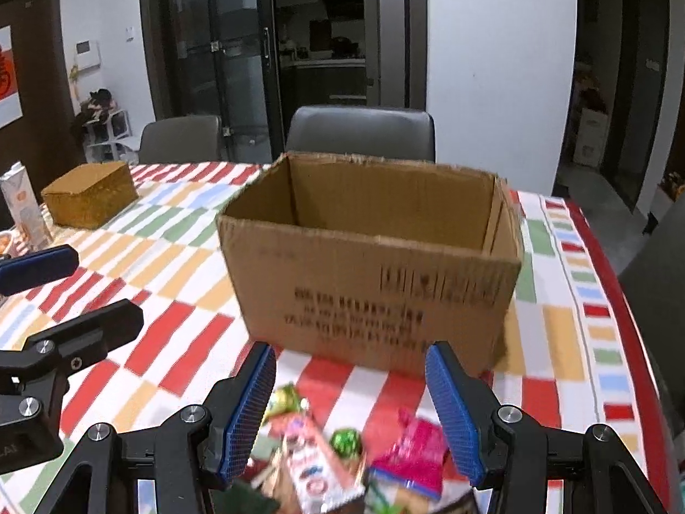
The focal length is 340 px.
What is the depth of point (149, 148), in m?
0.904
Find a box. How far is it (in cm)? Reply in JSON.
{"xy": [353, 258], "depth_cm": 23.2}
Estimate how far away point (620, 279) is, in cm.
66.1
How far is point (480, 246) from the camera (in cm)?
35.8
